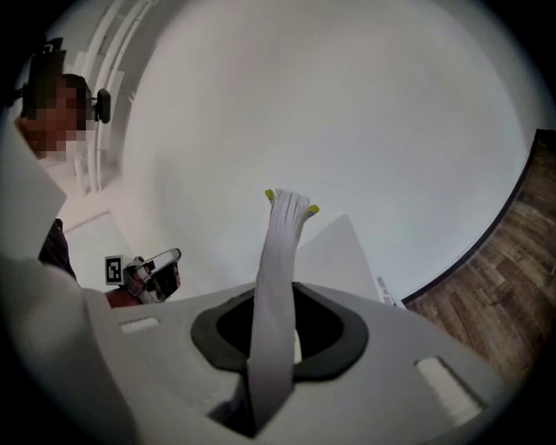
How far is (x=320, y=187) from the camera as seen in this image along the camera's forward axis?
39.2cm

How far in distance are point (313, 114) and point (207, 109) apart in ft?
1.227

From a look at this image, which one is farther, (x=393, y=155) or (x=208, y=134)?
(x=208, y=134)

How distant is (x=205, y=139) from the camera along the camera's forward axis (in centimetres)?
40.6

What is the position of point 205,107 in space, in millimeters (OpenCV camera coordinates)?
(-266, -414, 355)

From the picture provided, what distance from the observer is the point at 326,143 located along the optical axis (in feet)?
1.079

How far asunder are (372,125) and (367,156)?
93 millimetres

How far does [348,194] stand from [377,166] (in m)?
0.119

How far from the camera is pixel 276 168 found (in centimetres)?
40.0

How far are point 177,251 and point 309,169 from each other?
41.4cm

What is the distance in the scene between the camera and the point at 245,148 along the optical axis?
39.2 centimetres

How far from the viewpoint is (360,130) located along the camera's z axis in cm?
29.0

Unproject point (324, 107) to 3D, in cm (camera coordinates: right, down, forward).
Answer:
(12.9, -31.7, 29.0)

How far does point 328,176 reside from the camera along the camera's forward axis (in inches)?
14.57

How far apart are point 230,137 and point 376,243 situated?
61.4 cm

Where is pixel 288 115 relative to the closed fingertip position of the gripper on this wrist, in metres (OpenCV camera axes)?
(0.037, -0.357, 0.213)

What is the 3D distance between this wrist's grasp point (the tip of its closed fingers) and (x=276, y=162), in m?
0.369

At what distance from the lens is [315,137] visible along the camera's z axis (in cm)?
32.9

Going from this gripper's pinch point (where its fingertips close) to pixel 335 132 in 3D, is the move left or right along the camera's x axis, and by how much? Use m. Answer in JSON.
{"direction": "right", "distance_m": 0.166}

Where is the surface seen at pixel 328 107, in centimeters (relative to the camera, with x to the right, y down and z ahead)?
(14.1, -31.7, 28.7)

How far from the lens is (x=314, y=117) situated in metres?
0.307

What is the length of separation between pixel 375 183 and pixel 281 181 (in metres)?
0.291
